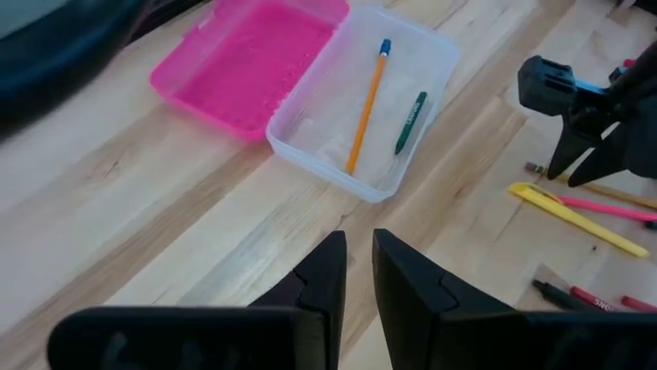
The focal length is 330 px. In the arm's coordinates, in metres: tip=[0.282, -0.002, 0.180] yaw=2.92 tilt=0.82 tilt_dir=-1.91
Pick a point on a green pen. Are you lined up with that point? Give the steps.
Green pen: pixel (421, 99)
Going straight down, the gripper lands at: (317, 311)
Error right in the image: about 0.112 m
Error up in the image: about 0.221 m
Image right, in the arm's axes = (cos(yaw), sin(yaw)) = (cos(2.92), sin(2.92)) = (-0.976, 0.220)
Image up, in the arm's axes = (-sin(yaw), cos(yaw)) = (-0.220, -0.976)
Move = error right * image right + error up * image up = 0.112 * (-0.976, 0.220) + 0.221 * (-0.220, -0.976) = (-0.158, -0.191) m
Target = tip + move = (0.282, -0.002) + (-0.158, -0.191) = (0.124, -0.193) m
Length of the move = sqrt((-0.158)^2 + (-0.191)^2) = 0.248 m
Lined up (within 0.02 m)? 0.248 >= 0.02, so no
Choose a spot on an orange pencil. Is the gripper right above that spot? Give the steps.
Orange pencil: pixel (384, 52)
Going straight down, the gripper lands at: (317, 311)
Error right in the image: about 0.074 m
Error up in the image: about 0.284 m
Image right, in the arm's axes = (cos(yaw), sin(yaw)) = (cos(2.92), sin(2.92)) = (-0.976, 0.220)
Image up, in the arm's axes = (-sin(yaw), cos(yaw)) = (-0.220, -0.976)
Move = error right * image right + error up * image up = 0.074 * (-0.976, 0.220) + 0.284 * (-0.220, -0.976) = (-0.135, -0.261) m
Target = tip + move = (0.282, -0.002) + (-0.135, -0.261) = (0.147, -0.263) m
Length of the move = sqrt((-0.135)^2 + (-0.261)^2) = 0.294 m
Lined up (within 0.02 m)? 0.294 >= 0.02, so no
